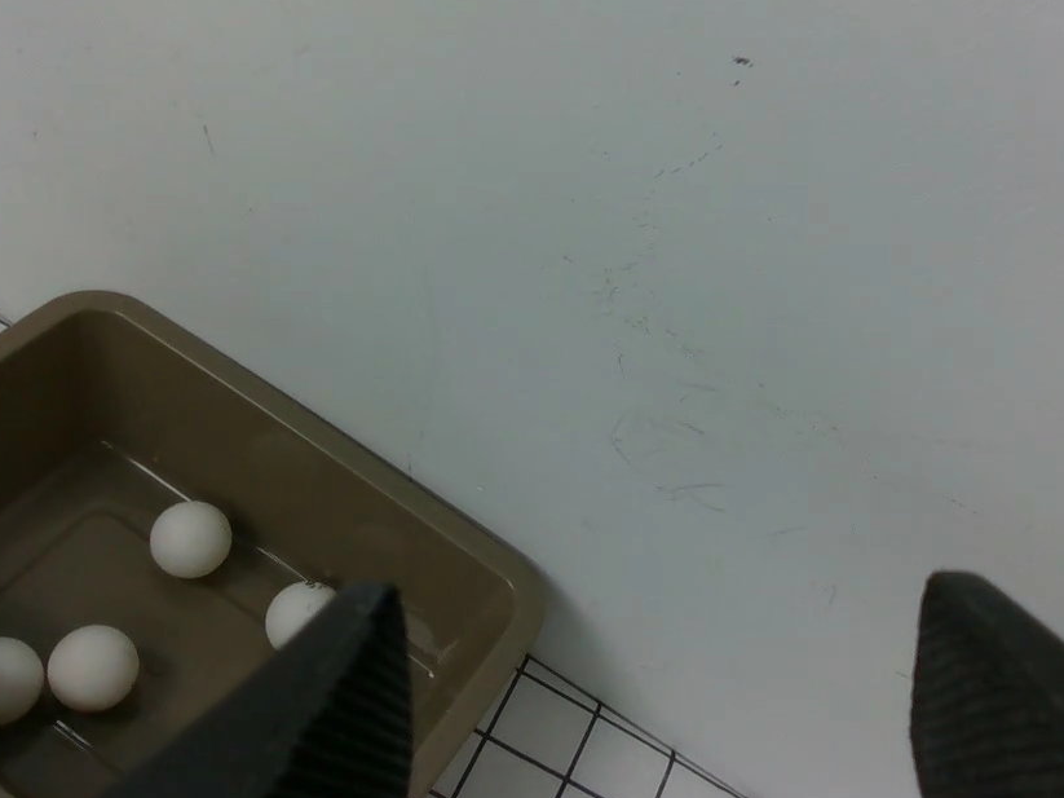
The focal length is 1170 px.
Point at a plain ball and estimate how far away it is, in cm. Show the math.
Position in the image: (190, 539)
Edge pixels: (190, 502), (190, 577)
Size in the image = 577 − 502 = 75 px
True size ≈ 3.8 cm
Distance = focal length × true size / size in the image = 1170 × 3.8 / 75 = 59.3 cm
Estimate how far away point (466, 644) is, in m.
0.605
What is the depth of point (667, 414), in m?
0.487
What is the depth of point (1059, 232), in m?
0.359
